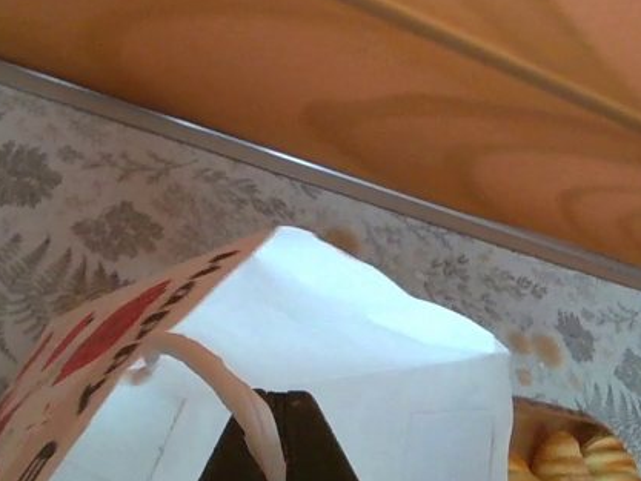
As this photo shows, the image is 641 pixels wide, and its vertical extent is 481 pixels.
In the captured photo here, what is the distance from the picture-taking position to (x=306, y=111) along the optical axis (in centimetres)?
59.6

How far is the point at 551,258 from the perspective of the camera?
0.767 m

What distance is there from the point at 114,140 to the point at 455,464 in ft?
1.365

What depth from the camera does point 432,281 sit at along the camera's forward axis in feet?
2.088

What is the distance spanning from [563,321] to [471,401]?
1.753 ft

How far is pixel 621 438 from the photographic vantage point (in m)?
0.667

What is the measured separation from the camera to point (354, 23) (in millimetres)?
511

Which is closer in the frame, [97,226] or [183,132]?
[97,226]

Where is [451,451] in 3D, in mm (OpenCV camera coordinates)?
(45, 74, 218)

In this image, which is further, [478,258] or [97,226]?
[478,258]

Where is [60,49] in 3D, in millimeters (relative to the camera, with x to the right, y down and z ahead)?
(-234, -172, 512)

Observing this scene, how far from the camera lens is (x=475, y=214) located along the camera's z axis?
29.69 inches

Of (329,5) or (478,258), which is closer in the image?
(329,5)

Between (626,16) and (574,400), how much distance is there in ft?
1.252

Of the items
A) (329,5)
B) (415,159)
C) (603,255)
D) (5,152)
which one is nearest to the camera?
(5,152)

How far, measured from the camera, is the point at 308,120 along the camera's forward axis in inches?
23.87

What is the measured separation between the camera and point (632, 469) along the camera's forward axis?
1.928 feet

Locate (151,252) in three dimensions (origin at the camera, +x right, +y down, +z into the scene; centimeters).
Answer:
(-14.0, 1.0, 48.7)

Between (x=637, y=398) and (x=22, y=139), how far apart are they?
0.696m

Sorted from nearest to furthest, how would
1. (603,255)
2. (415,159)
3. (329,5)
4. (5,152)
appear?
1. (5,152)
2. (329,5)
3. (415,159)
4. (603,255)

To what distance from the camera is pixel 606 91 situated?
594 mm

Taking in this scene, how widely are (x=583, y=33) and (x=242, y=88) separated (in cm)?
30.7

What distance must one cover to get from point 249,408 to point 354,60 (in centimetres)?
50.2
